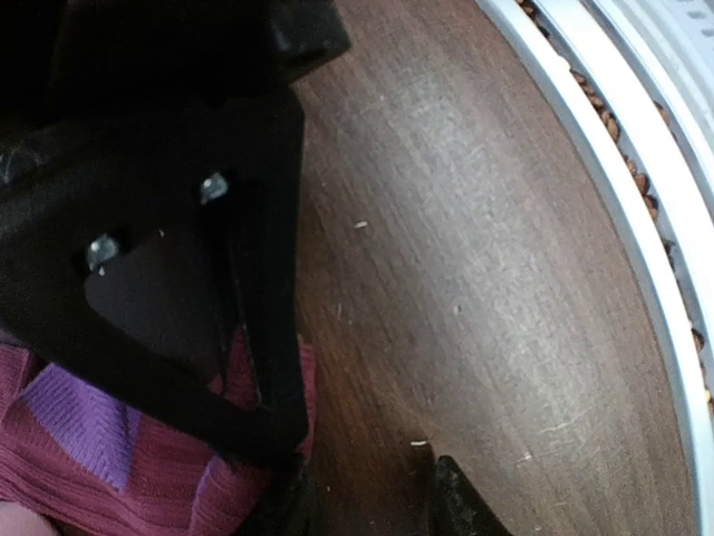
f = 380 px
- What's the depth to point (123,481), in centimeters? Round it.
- It's 9cm away.
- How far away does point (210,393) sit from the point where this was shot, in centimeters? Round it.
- Point (210,393) sits about 6cm away.
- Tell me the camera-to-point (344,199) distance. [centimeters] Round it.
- I'd say 11cm.
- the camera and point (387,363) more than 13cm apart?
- no
